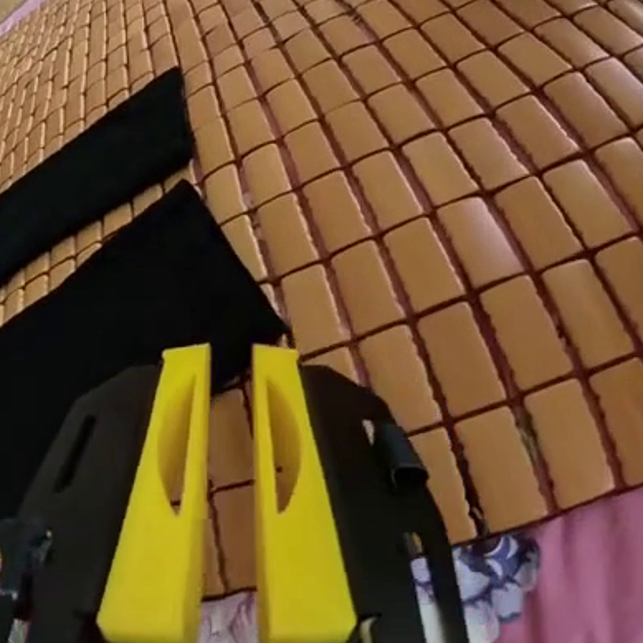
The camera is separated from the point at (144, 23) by 351 millimetres.
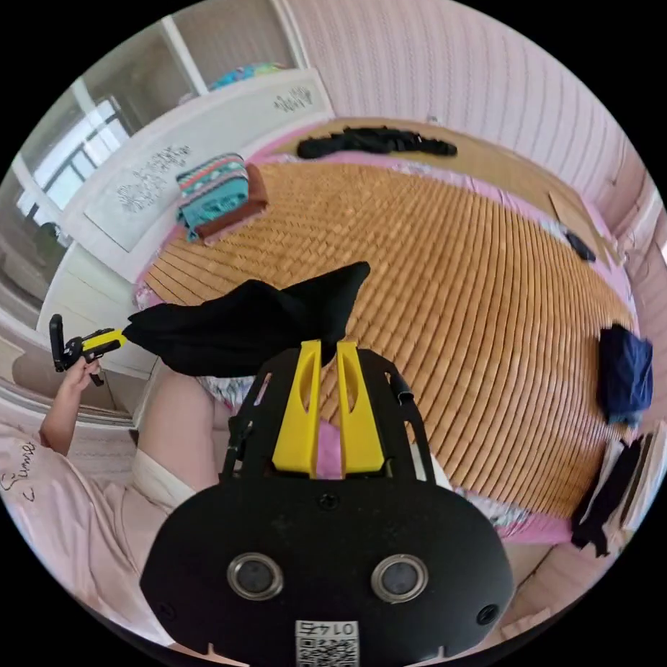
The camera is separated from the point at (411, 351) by 336 millimetres.
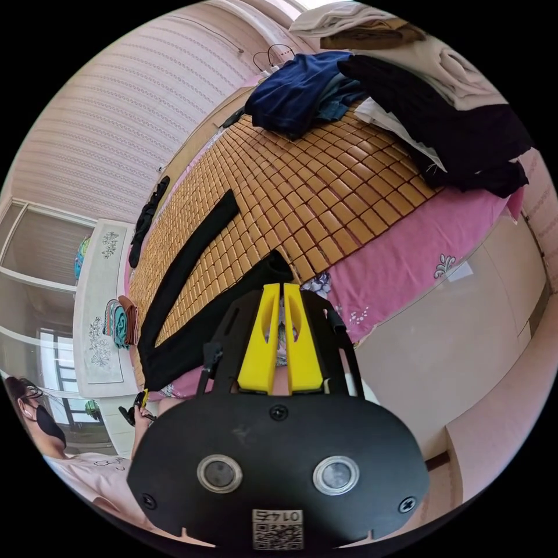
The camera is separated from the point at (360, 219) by 197 millimetres.
